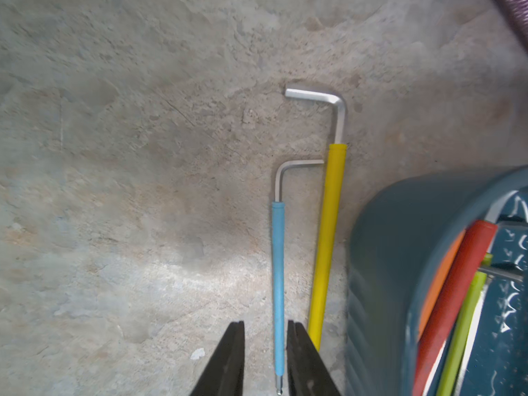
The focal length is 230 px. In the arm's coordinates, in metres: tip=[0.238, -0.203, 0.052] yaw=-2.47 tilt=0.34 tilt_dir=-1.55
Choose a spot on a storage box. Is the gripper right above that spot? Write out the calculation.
Storage box: pixel (394, 268)
Going straight down, the gripper lands at: (255, 269)
Offset right in the image ≈ 0.049 m
Offset up in the image ≈ 0.022 m
Image right, in the arm's axes = (cos(yaw), sin(yaw)) = (cos(-2.47), sin(-2.47)) = (-0.783, -0.622)
Image up, in the arm's axes = (-sin(yaw), cos(yaw)) = (0.622, -0.783)
Move = offset right × image right + offset up × image up = 0.049 × (-0.783, -0.622) + 0.022 × (0.622, -0.783) = (-0.025, -0.048) m
Target = tip + move = (0.238, -0.203) + (-0.025, -0.048) = (0.213, -0.251) m
Distance to move = √((-0.025)² + (-0.048)²) = 0.054 m
Lined up (within 0.02 m)? 0.054 ≥ 0.02, so no
